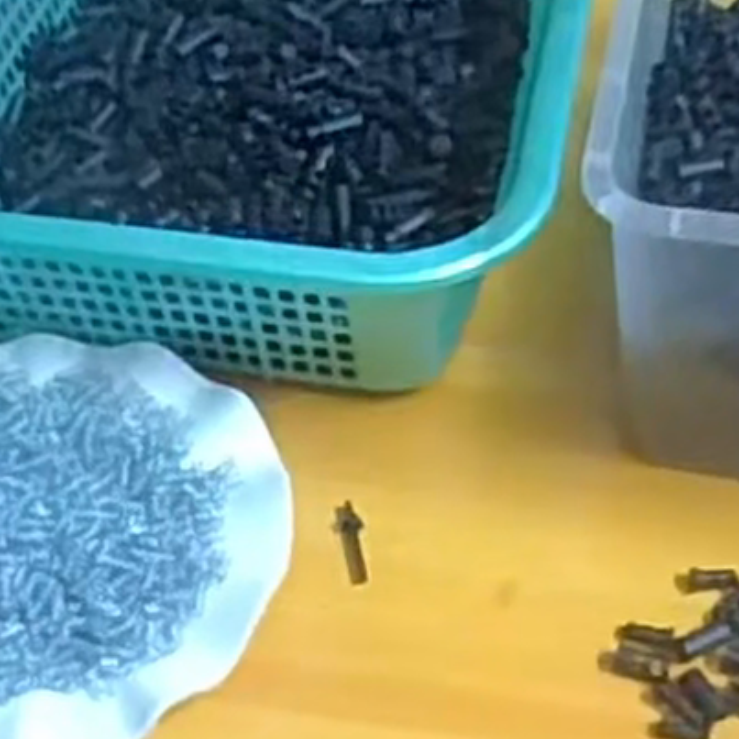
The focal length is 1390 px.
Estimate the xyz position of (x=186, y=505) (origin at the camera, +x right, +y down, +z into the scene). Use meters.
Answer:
(-0.067, 0.050, 0.507)

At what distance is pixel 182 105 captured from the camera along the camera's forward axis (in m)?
0.614

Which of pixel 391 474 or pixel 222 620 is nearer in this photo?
pixel 222 620

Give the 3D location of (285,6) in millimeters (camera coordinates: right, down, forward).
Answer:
(-42, -181, 692)

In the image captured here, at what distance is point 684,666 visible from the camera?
475mm

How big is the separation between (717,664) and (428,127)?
24.2cm

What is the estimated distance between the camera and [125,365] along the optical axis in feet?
1.818

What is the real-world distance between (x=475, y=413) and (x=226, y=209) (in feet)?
0.425

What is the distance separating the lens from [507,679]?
0.481 m

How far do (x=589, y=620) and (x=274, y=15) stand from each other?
1.131 ft

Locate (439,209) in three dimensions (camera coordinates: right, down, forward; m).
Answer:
(0.027, -0.063, 0.554)

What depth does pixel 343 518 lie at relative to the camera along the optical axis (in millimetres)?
523

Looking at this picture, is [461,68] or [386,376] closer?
[386,376]

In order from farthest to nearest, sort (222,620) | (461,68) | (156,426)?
(461,68), (156,426), (222,620)

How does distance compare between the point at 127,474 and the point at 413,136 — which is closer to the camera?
the point at 127,474

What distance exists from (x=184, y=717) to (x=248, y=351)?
5.97 inches

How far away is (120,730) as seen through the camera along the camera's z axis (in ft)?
1.465

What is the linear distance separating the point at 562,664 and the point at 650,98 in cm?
23.1

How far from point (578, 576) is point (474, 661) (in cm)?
5.0

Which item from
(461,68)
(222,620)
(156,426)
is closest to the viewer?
(222,620)

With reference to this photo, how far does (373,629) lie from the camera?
0.494 metres

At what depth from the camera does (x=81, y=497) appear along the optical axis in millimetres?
508

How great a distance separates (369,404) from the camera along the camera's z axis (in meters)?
0.561
